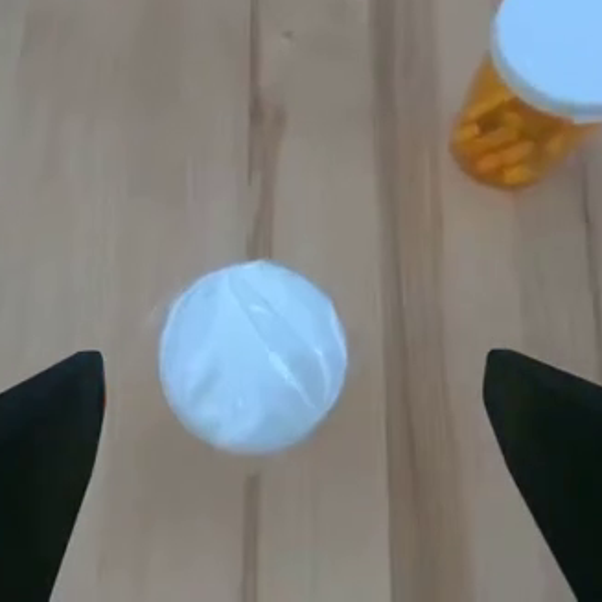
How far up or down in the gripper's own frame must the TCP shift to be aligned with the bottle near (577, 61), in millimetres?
Move the gripper 55 millimetres up.
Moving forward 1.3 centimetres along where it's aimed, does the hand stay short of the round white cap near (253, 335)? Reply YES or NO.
YES
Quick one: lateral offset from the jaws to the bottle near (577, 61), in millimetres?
It's 75 millimetres right.
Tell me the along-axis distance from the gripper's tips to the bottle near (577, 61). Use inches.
I'd say 2.5 inches.
